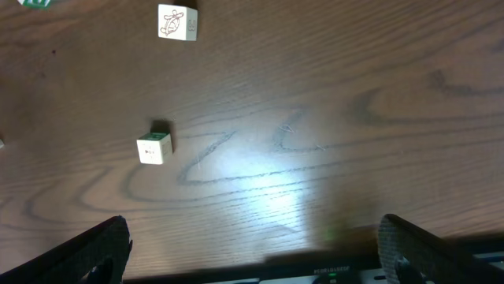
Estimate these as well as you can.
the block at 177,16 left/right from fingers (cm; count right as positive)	-7.1
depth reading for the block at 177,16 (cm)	24.4
